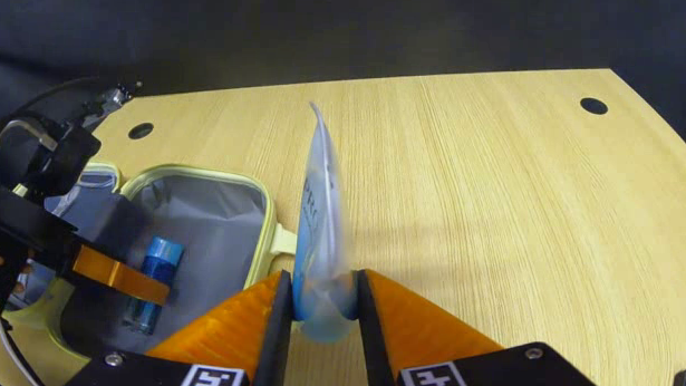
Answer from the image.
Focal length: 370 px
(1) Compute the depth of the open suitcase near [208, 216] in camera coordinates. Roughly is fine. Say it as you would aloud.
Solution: Forty-four centimetres.
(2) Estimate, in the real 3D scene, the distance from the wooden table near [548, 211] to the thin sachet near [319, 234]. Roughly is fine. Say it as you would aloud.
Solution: Thirty-nine centimetres.
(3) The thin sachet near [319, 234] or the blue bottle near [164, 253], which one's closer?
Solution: The thin sachet.
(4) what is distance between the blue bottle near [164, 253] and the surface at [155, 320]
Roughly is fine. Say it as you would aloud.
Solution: Nine centimetres.
